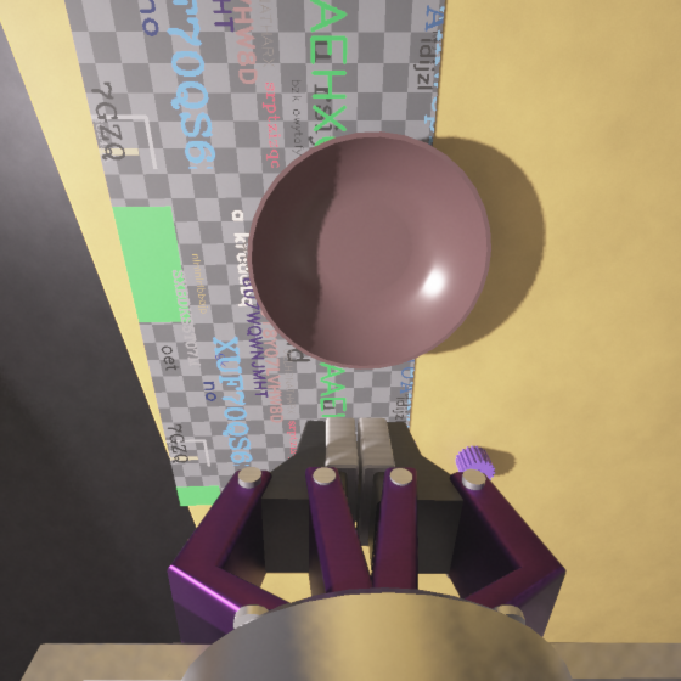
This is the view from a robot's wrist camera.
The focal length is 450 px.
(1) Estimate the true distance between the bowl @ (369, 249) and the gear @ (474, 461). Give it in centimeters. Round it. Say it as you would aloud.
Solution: twenty-three centimetres
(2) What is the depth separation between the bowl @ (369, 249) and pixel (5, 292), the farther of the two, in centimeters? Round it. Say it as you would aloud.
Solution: seventy-nine centimetres
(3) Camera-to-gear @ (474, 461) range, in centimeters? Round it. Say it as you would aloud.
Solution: forty-three centimetres
